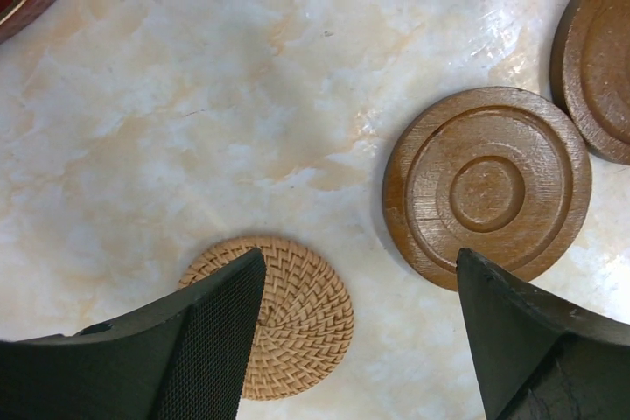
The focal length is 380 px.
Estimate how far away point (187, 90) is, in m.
0.181
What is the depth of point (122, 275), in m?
0.200
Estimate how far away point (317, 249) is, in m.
0.205
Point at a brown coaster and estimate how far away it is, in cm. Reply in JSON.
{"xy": [306, 315], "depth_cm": 20.9}
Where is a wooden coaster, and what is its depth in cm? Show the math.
Location: (486, 183)
Edge pixels: (383, 200), (591, 173)
Size in pixels = sqrt((591 - 383)^2 + (200 - 173)^2) = 210 px
Real size ≈ 10.9 cm
Distance from the camera = focal length * real size / size in pixels = 380 * 10.9 / 210 = 19.7 cm
